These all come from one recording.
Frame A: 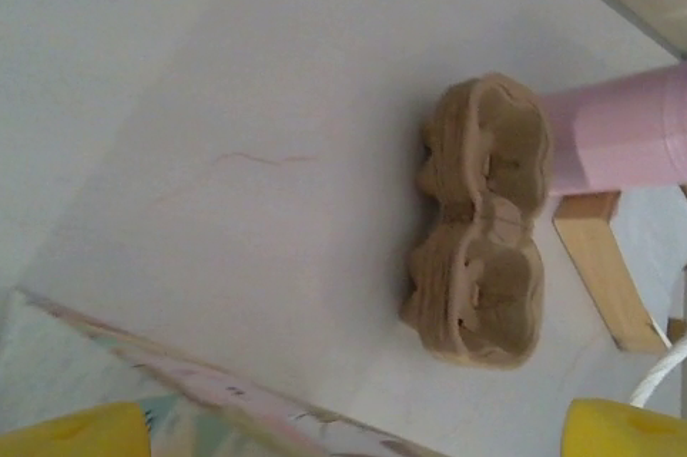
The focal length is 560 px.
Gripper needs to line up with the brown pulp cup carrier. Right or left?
right
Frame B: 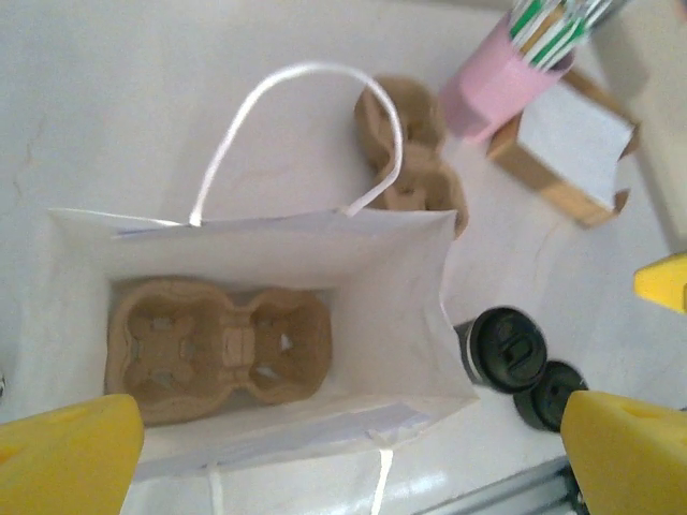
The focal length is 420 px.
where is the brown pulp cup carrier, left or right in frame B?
left
